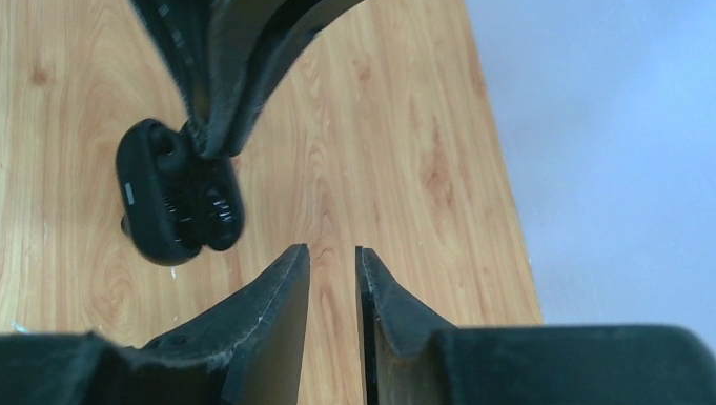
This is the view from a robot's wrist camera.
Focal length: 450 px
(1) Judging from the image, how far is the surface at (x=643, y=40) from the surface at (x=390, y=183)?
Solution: 345 millimeters
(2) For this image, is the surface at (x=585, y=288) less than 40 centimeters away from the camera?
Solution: no
